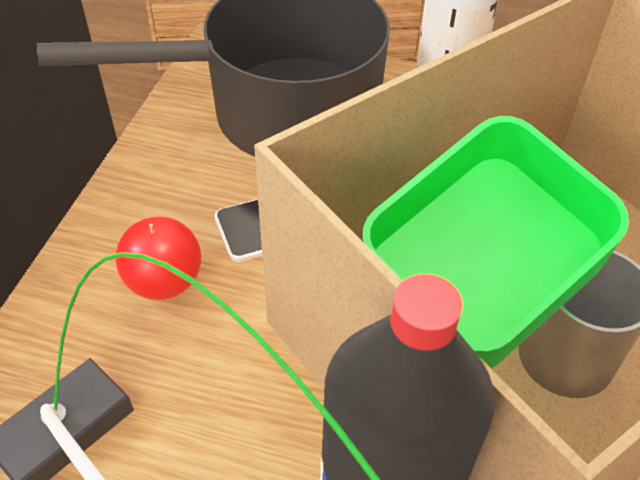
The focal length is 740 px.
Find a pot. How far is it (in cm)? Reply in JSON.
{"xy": [266, 52], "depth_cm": 92.6}
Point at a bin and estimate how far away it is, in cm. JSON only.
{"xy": [501, 231], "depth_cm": 60.1}
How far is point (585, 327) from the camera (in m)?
0.564
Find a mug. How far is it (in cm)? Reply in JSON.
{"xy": [581, 346], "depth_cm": 58.1}
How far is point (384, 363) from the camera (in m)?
0.342
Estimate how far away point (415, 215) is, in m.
0.613
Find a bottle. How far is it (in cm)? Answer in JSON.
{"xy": [408, 392], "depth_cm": 33.9}
